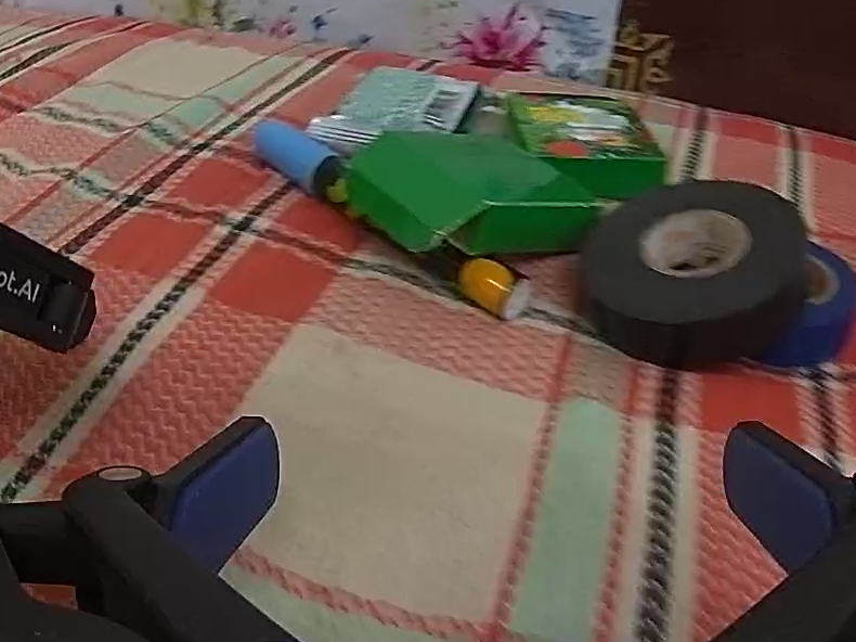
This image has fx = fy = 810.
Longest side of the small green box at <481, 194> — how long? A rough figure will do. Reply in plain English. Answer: Based on the photo, the length of the small green box at <481, 194> is estimated at 3in.
